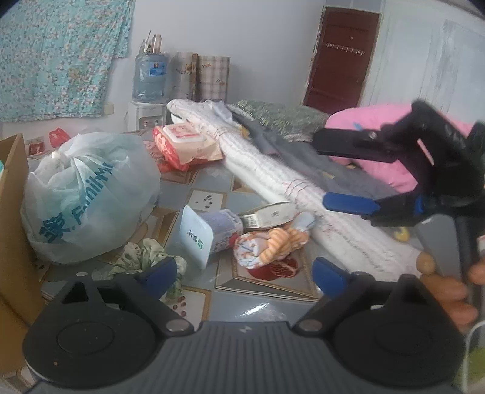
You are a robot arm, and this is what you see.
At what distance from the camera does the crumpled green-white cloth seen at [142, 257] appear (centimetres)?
The crumpled green-white cloth seen at [142, 257] sits about 22.2 centimetres away.

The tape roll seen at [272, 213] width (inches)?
1.1 inches or so.

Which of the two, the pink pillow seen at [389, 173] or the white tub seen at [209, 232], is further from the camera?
the pink pillow

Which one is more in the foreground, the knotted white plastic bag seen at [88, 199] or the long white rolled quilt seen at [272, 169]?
That's the knotted white plastic bag.

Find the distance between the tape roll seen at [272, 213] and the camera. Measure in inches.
The depth is 11.2 inches.

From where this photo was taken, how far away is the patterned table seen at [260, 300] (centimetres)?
Maybe 24.3 centimetres.

